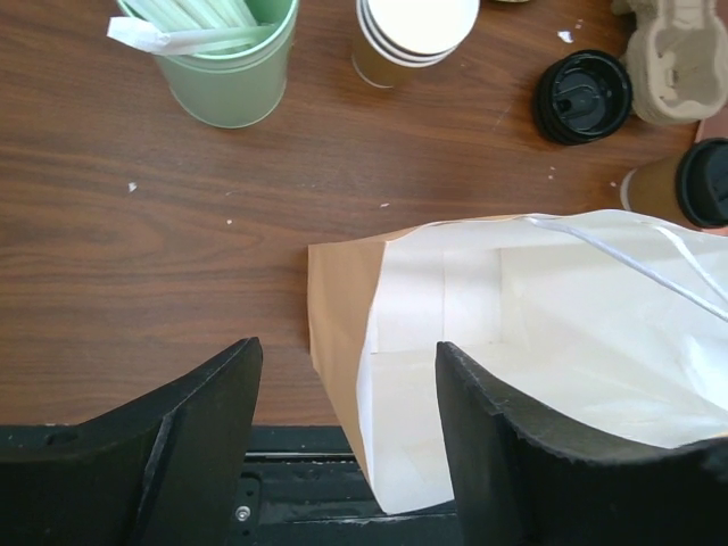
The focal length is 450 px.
What's the black lid near 585,102's width? 9.3 cm
The black lid near 585,102 and the paper bag: which is further from the camera? the black lid
